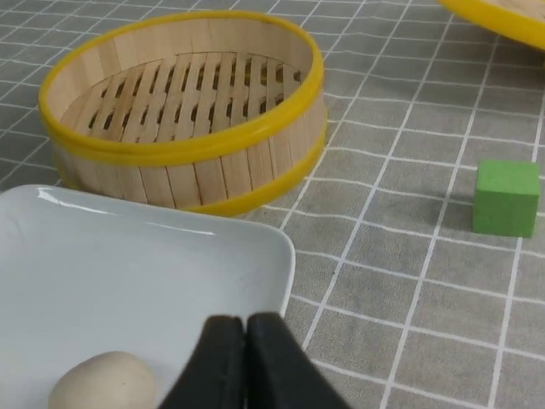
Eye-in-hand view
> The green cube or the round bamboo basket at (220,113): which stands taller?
the round bamboo basket
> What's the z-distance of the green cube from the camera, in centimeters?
40.4 cm
